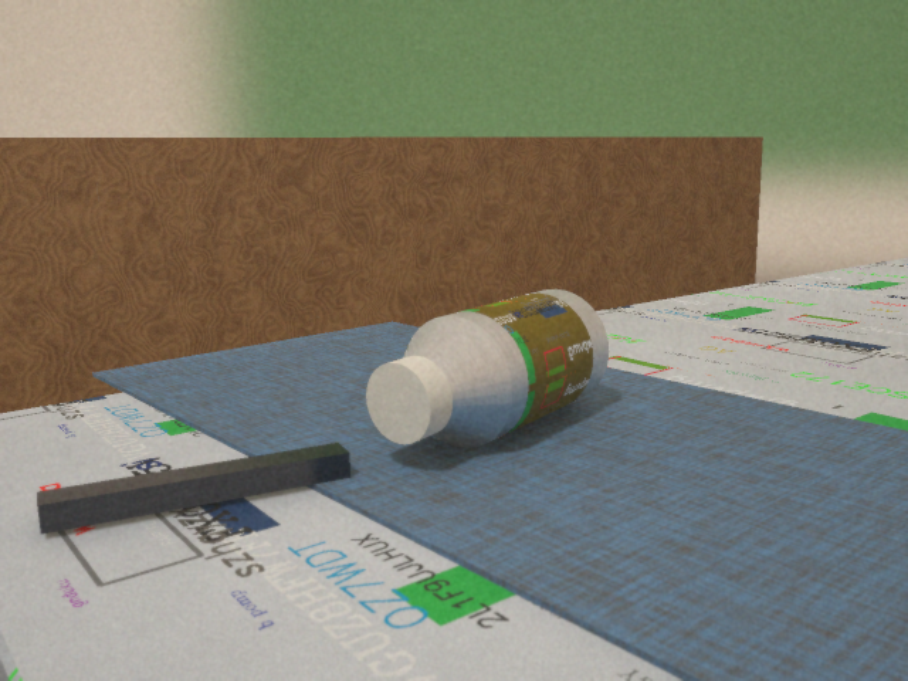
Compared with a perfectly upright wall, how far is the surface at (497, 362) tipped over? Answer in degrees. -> 24°.
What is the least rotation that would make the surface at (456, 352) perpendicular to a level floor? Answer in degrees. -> 47°.
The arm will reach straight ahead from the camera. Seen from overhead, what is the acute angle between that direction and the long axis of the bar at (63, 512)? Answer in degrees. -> 65°.
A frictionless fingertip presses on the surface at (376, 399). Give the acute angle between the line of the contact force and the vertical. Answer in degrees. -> 90°.
